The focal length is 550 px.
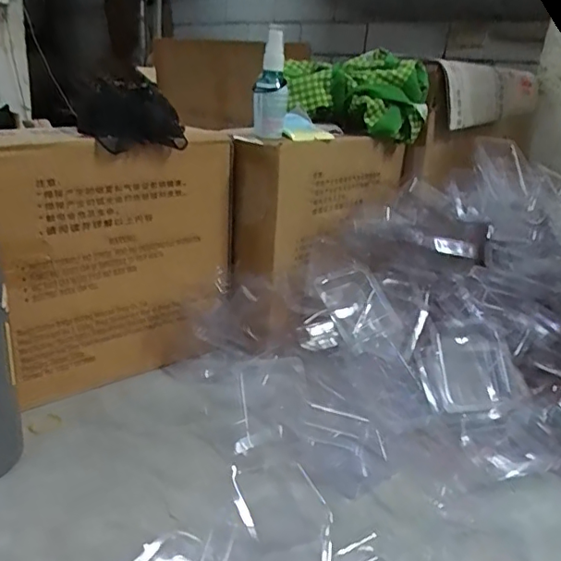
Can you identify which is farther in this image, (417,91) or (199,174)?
(417,91)

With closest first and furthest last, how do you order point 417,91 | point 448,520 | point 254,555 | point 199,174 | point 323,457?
point 254,555
point 448,520
point 323,457
point 199,174
point 417,91

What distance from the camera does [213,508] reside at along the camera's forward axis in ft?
1.48

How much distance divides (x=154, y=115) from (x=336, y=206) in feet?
0.91

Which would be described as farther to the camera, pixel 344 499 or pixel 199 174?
pixel 199 174

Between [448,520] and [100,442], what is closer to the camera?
[448,520]

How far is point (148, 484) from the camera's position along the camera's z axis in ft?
1.58

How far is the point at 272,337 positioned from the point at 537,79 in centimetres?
73.1

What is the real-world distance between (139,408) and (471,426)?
0.35 meters

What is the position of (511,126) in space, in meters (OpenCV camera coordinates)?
(0.403, -0.270, 0.949)

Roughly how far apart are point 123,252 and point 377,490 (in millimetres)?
349

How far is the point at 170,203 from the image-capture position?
61.0 cm

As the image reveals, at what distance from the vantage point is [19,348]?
543 mm

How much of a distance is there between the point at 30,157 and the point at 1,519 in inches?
12.04

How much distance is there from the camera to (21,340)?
54.3 cm

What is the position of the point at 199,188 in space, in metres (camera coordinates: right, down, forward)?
(-0.094, -0.107, 0.629)

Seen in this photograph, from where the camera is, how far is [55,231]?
0.53 meters

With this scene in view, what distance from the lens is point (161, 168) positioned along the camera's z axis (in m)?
0.58

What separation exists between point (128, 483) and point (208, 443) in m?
0.09

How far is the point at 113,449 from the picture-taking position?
521mm

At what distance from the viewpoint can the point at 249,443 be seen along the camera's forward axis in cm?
54.0

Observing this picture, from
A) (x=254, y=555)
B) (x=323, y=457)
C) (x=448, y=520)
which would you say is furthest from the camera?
(x=323, y=457)

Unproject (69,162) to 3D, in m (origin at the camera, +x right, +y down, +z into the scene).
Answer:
(-0.198, -0.111, 0.513)
